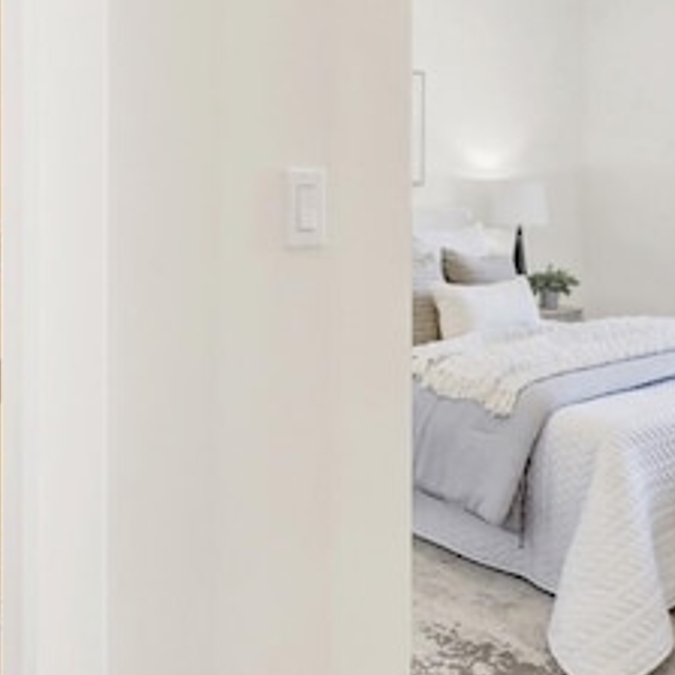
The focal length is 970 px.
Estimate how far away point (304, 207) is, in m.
1.428
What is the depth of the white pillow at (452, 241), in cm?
463.9
